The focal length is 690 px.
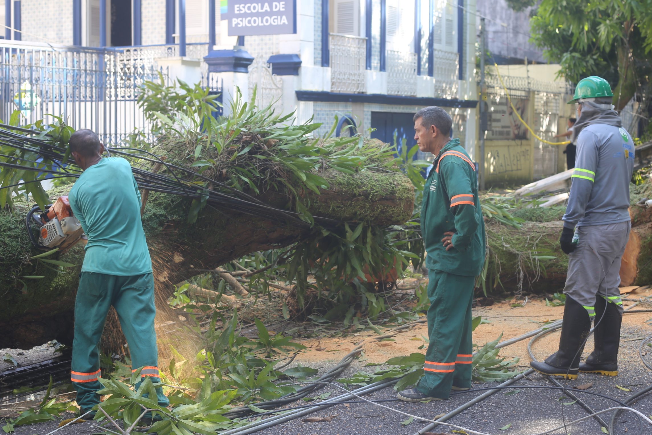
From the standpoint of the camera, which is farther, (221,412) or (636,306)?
(636,306)

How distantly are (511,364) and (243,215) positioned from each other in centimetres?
258

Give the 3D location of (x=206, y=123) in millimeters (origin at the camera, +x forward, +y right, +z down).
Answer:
(5909, -1018, -802)

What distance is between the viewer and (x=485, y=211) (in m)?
8.39

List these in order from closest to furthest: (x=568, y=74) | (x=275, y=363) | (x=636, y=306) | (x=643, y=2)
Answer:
1. (x=275, y=363)
2. (x=636, y=306)
3. (x=643, y=2)
4. (x=568, y=74)

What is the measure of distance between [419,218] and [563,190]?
247 inches

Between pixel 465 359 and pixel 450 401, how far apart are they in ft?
1.19

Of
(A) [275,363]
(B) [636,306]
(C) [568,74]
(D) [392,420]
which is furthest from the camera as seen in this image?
(C) [568,74]

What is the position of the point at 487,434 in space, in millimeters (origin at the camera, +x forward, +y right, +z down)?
(4048, 934, 1258)

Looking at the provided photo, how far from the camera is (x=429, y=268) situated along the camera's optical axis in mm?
4902

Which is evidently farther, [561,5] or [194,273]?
[561,5]

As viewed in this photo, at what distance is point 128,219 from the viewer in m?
4.65

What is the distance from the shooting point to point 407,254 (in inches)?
294

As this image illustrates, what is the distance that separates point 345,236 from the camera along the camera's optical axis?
6918 mm

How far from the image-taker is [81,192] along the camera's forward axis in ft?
14.9

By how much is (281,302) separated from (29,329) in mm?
3282

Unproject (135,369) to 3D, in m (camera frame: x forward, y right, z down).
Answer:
(4.50, -1.23, 0.98)

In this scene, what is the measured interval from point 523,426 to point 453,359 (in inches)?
25.8

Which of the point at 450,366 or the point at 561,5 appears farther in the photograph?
the point at 561,5

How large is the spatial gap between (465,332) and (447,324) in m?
0.31

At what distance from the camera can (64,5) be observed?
55.6 ft

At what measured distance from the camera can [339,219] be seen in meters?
6.81

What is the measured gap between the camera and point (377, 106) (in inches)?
636
